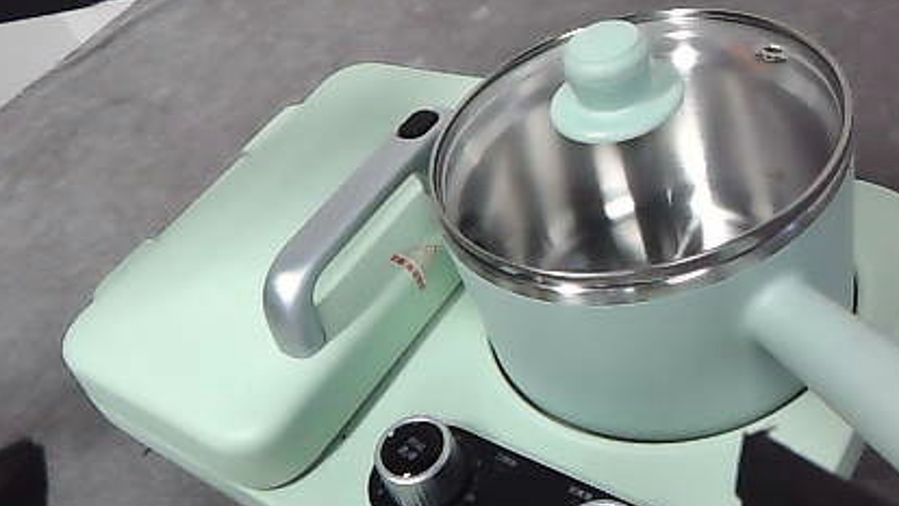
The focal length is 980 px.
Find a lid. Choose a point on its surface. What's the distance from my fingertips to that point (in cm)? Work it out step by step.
Where the fingertips would meet: at (398, 469), depth ≈ 12.3 cm
Lid: at (650, 150), depth ≈ 36.0 cm
Ahead = object depth − fingertip depth = 36.0 − 12.3 = 23.7 cm
Right of the fingertips ≈ 9.4 cm
Down from the fingertips ≈ -6.0 cm
Total distance = √(ahead² + right² + down²) = √(23.7² + 9.4² + (-6.0)²) = 26.2 cm
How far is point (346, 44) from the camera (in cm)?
79.4
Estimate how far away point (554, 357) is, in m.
0.362
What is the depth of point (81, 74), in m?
0.922
